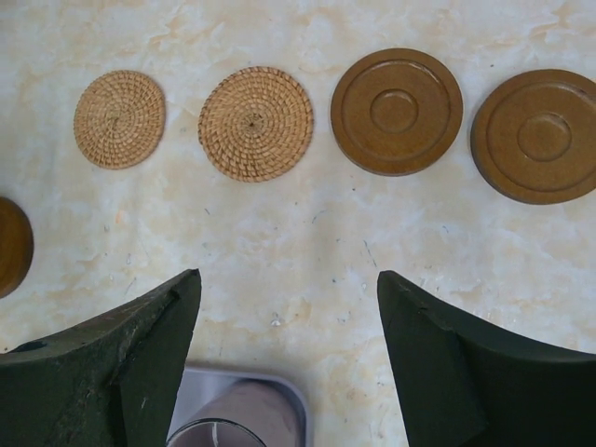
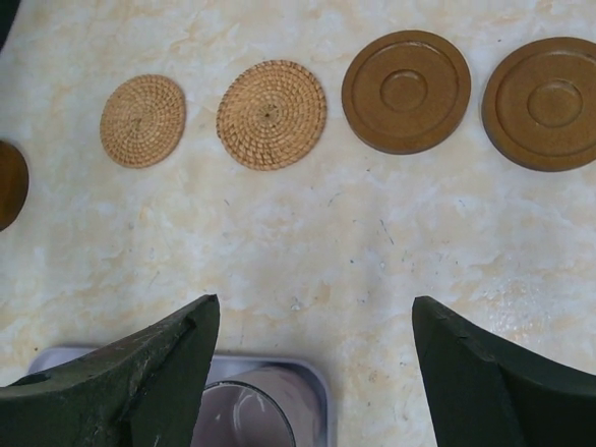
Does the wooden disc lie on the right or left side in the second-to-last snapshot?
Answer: left
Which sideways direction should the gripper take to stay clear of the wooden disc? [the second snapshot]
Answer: right
